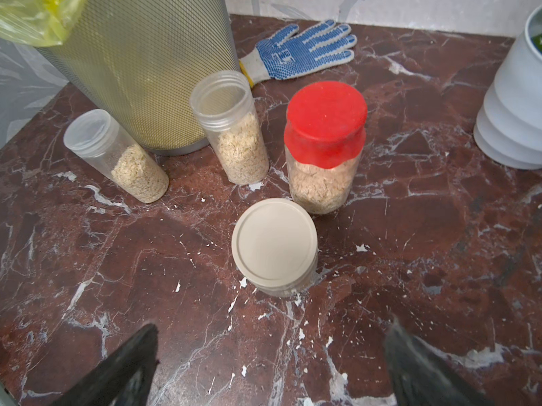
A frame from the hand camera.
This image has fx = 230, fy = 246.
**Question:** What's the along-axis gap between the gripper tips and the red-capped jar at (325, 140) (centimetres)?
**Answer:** ~11.7 cm

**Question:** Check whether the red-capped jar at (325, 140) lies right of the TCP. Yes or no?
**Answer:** Yes

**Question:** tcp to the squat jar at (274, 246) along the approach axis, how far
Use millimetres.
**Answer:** ~103 mm

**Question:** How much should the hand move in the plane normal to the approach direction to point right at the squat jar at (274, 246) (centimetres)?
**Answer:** Right 0.3 cm, down 3.3 cm

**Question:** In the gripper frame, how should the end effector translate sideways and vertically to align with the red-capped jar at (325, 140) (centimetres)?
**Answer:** Right 4.2 cm, up 5.0 cm

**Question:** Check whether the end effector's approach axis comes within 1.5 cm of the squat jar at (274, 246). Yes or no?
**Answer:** No

